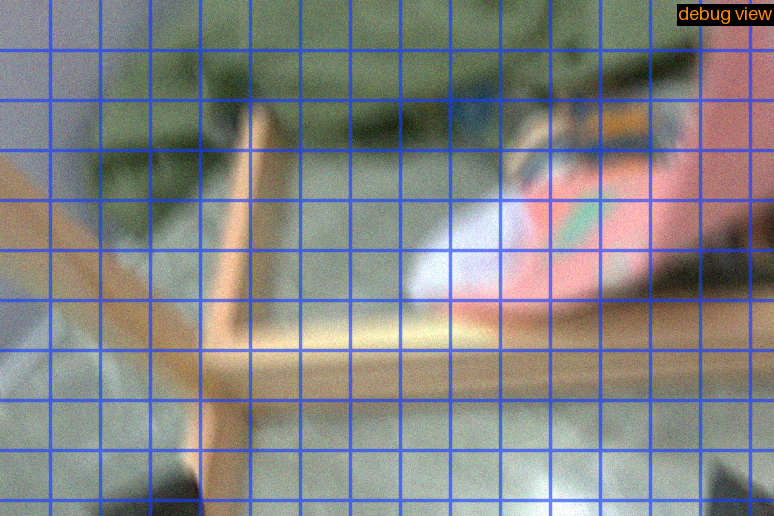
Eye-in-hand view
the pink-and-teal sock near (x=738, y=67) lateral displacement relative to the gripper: Right: 6.2 centimeters.
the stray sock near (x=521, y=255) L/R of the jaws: Right.
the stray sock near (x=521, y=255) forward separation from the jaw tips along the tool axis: 16.3 centimeters.
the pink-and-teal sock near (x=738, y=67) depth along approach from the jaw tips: 10.1 centimeters.
